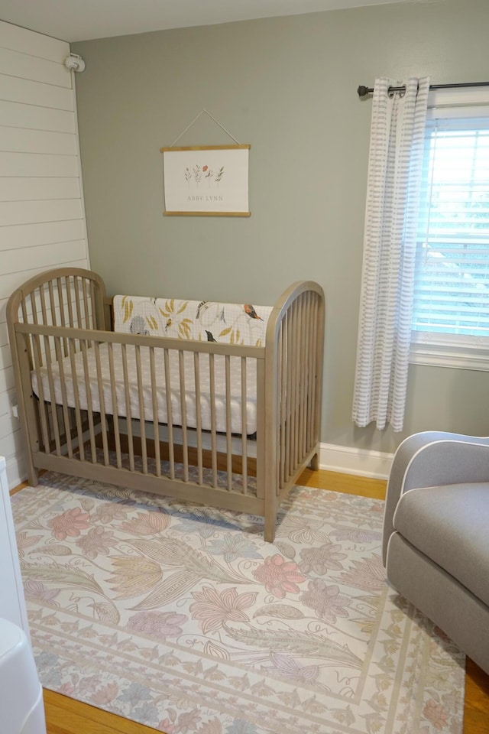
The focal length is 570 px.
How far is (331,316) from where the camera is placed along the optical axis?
2986mm

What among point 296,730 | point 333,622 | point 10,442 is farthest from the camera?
point 10,442

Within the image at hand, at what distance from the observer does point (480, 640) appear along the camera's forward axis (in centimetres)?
168

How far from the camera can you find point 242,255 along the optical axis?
10.1 ft

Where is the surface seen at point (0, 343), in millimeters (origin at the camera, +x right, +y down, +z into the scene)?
(-1212, -116, 2852)

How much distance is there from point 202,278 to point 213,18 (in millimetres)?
1259

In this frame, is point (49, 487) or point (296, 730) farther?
point (49, 487)

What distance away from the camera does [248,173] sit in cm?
295

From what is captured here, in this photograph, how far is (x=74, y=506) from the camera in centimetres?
282

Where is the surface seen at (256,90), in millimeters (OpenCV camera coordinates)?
(58, -1364, 2836)

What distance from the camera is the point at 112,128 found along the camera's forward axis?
3.18 metres

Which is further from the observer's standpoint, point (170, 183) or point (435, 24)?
point (170, 183)

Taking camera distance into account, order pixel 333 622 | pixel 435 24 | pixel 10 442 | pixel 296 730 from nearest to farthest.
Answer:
pixel 296 730, pixel 333 622, pixel 435 24, pixel 10 442

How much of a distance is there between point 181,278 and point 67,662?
2027 mm

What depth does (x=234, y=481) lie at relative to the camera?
9.99 feet

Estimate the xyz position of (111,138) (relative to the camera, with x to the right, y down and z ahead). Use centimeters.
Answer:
(-74, -127, 320)

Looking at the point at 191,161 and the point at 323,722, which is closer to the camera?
the point at 323,722

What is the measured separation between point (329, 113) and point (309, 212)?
0.46m

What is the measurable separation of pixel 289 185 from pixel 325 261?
0.42m

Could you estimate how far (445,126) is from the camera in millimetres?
2557

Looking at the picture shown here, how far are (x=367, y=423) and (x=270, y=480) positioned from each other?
30.2 inches

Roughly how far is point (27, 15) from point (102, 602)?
8.45 feet

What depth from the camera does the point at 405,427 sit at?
2982mm
